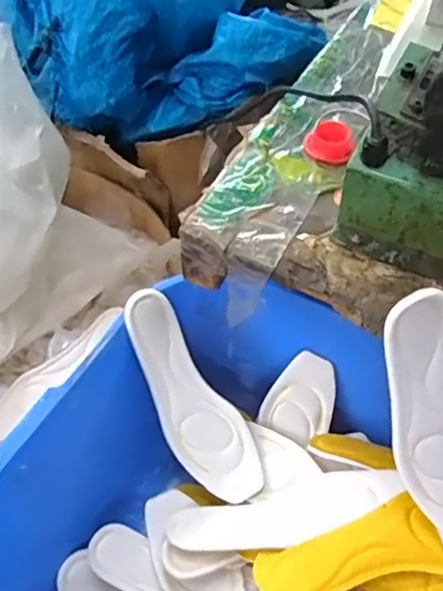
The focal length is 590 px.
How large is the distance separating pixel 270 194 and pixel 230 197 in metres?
0.038

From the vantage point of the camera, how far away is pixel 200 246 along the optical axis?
541 mm

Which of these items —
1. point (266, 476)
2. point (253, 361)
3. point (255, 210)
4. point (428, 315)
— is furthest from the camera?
point (253, 361)

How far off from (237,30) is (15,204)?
418 millimetres

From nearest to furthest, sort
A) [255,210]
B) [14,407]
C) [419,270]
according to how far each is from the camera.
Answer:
[419,270] → [255,210] → [14,407]

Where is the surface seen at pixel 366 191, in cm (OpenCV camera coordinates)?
(11.9, -8.5, 48.4)

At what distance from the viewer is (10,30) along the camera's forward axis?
84.9 cm

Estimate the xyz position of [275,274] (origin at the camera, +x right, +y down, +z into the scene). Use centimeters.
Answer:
(4.8, -1.8, 51.3)

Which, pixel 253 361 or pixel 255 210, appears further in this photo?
pixel 253 361

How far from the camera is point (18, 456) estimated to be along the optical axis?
548 mm

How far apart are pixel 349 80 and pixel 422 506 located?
45.6 centimetres

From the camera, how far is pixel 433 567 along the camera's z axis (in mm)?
499

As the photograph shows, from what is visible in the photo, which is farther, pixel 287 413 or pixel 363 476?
pixel 287 413

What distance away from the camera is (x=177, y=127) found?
94.3cm

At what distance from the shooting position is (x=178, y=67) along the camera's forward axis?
0.923 metres

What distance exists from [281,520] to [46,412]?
9.97 inches

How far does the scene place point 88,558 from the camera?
590mm

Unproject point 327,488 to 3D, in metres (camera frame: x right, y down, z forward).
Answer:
(0.108, 0.197, 0.586)

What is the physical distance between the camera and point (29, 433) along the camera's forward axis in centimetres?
55.4

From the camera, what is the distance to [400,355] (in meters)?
0.447

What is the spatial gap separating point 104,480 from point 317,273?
1.108 ft

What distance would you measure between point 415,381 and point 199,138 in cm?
54.0

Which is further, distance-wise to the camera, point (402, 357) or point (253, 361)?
point (253, 361)
